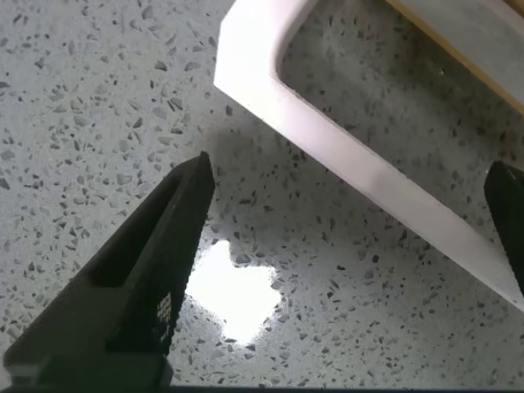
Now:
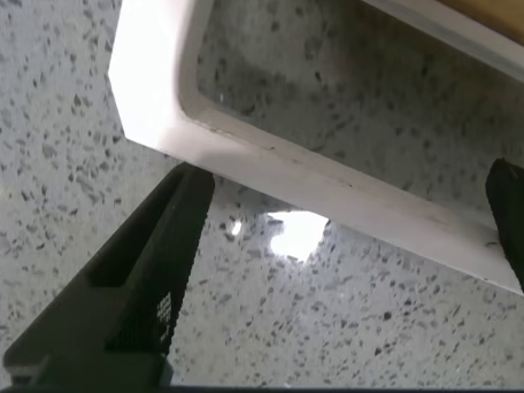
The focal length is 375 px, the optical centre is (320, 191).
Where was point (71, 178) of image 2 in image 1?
[3, 329]
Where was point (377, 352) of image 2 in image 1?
out of view
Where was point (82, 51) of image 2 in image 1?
[49, 230]
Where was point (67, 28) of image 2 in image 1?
[42, 212]
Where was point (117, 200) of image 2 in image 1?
hidden
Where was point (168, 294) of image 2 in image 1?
on the gripper
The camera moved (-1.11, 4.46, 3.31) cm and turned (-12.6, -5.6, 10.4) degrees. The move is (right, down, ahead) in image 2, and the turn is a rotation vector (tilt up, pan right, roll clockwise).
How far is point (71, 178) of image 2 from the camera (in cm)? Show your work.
In image 1: (3, 329)
Lens distortion: small
Without the rotation = (3, 329) rotated by (12.6, 5.6, -10.4) degrees = (97, 279)
Disparity in y = 279 − 178 = 101 px
Pixels from centre = 279 − 191 = 88 px
Depth = (focal length × move down − pixels from centre × move ahead) ÷ disparity = (375 × 4.46 − 88 × 3.31) ÷ 101 = (1672.5 − 291.28) ÷ 101 = 1381.22 ÷ 101 = 13.7 cm
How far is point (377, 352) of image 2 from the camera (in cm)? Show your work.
In image 1: out of view, so can't triangulate
Depth by eye ≈ 16.4 cm
